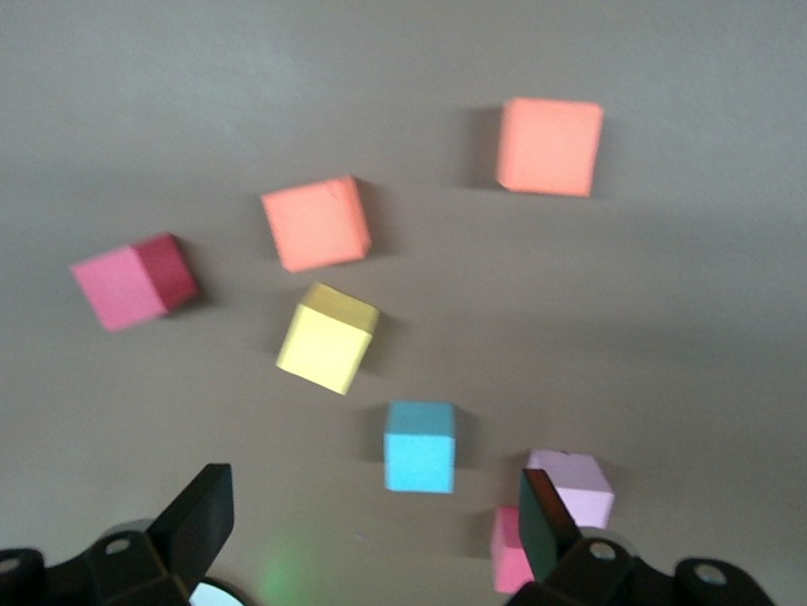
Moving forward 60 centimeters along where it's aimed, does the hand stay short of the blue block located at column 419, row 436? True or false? False
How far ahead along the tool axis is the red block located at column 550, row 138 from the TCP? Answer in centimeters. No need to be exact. 20 centimeters or so.
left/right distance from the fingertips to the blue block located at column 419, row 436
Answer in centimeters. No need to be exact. Roughly 2 centimeters to the right.
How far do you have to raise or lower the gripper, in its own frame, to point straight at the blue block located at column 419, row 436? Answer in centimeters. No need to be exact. Go 7 centimeters down.
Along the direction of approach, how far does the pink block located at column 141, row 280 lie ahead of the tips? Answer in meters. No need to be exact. Approx. 0.24 meters.
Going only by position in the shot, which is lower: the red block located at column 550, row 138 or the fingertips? In the shot, the fingertips appear lower than the red block located at column 550, row 138.
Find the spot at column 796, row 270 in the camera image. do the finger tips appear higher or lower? The finger tips are lower in the camera image.
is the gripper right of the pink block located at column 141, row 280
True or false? True
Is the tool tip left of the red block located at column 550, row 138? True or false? True
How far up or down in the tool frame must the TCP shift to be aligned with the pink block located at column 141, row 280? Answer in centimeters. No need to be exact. The gripper should go 6 centimeters up.
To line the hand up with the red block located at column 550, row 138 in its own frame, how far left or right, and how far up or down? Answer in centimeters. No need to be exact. Move the gripper 11 centimeters to the right and 17 centimeters up.
